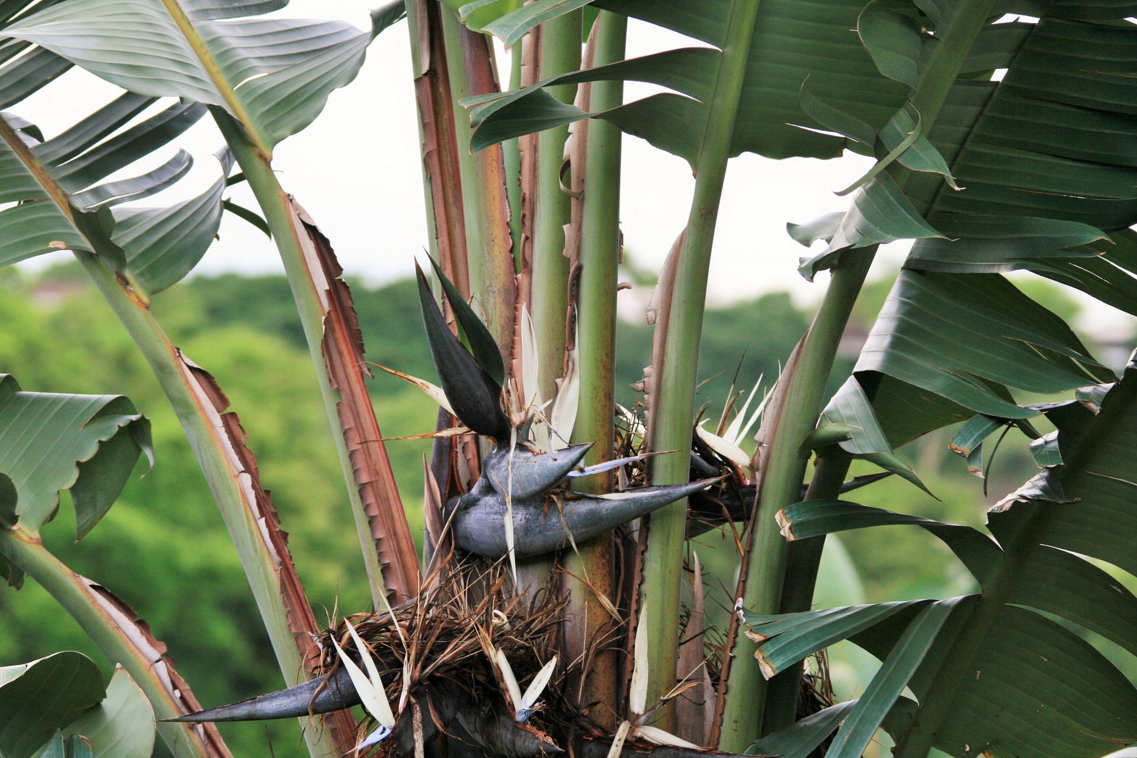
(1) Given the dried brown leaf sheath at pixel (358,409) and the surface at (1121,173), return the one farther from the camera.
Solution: The dried brown leaf sheath at pixel (358,409) is deeper.
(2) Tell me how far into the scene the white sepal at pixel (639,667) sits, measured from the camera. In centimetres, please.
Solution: 124.2 cm.
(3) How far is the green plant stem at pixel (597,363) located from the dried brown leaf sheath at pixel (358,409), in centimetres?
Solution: Best guess: 39.5 cm.
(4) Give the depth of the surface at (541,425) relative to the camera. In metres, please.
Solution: Estimated at 1.284 m.
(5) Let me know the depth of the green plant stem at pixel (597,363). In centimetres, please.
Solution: Around 132.8 cm.
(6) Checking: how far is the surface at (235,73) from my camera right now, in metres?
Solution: Somewhere near 1.599 m.
